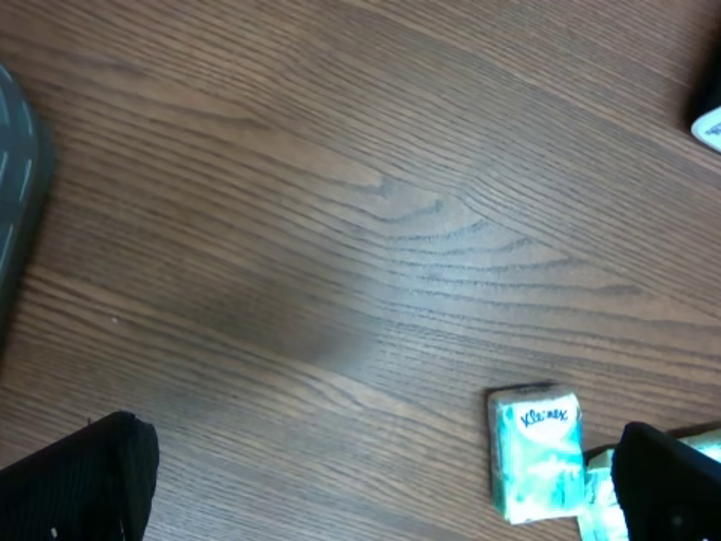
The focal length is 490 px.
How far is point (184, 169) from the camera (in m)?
0.277
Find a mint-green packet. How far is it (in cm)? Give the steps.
Pixel: (533, 412)
Opposite edges: (492, 457), (582, 452)
Span in the image = sqrt((582 - 492)^2 + (457 - 452)^2) = 90 px
Real span: about 5.2 cm
Distance = focal length * real span / span in the image = 490 * 5.2 / 90 = 28.3 cm
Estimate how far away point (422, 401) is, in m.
0.304
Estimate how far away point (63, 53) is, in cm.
26.5
